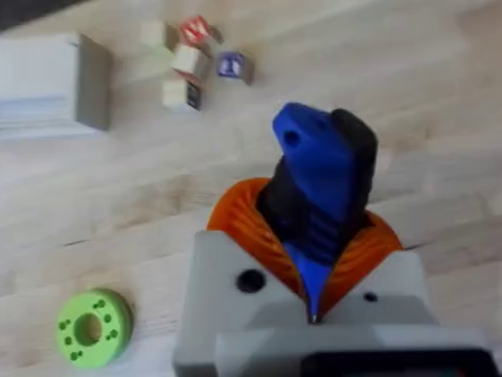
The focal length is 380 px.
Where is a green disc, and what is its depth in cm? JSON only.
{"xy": [93, 326], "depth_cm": 47.2}
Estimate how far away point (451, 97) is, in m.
0.429
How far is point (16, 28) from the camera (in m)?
0.543
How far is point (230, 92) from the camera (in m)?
0.474
